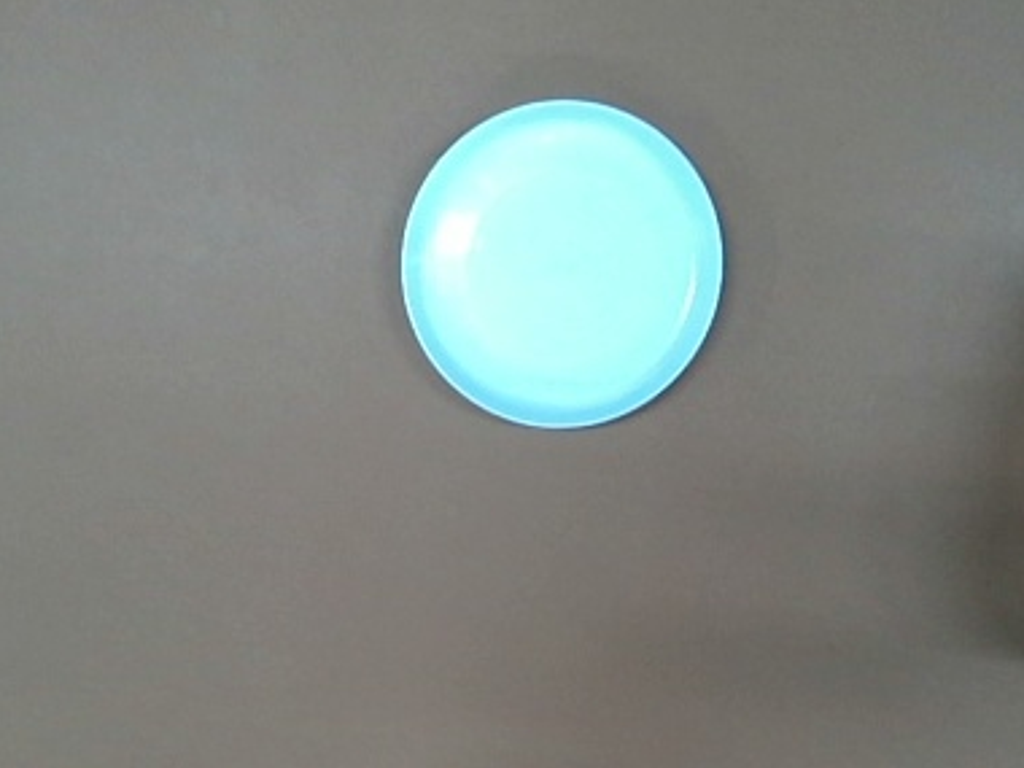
The real-world width of the light blue plate is close to 0.184 metres.
The light blue plate has a depth from the camera of 0.613 metres.
